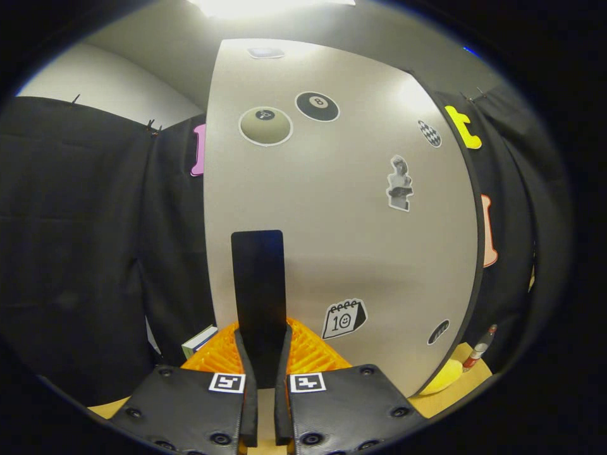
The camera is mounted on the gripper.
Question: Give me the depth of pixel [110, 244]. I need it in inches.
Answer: I'd say 23.1 inches.

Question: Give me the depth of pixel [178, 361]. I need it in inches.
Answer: I'd say 24.8 inches.

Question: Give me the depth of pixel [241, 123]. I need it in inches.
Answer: I'd say 6.4 inches.

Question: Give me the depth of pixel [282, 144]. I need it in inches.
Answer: I'd say 6.8 inches.

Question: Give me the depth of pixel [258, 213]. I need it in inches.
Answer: I'd say 6.4 inches.

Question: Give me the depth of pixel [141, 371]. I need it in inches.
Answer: I'd say 19.0 inches.

